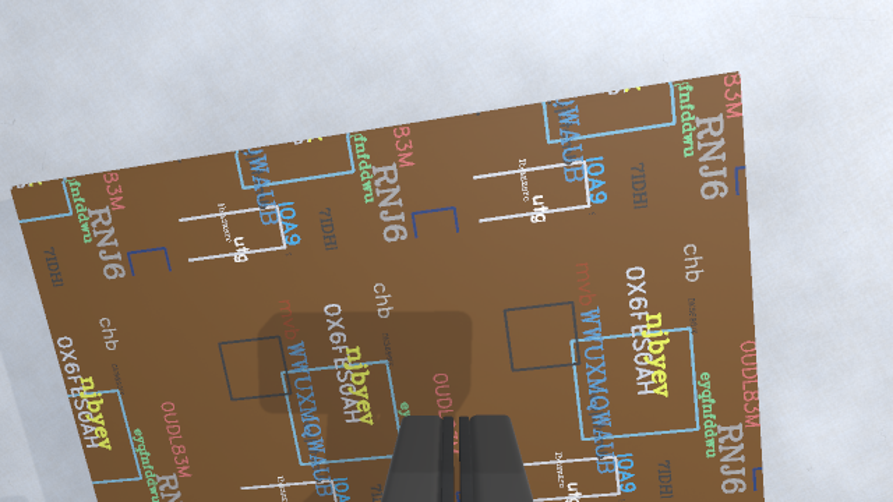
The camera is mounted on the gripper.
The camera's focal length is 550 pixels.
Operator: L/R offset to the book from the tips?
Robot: Left: 0.5in
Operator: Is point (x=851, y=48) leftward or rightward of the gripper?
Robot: Right
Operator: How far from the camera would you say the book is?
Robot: 7.1in
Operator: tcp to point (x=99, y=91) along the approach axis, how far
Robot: 4.5in
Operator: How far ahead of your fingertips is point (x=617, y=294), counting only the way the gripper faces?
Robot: 2.9in
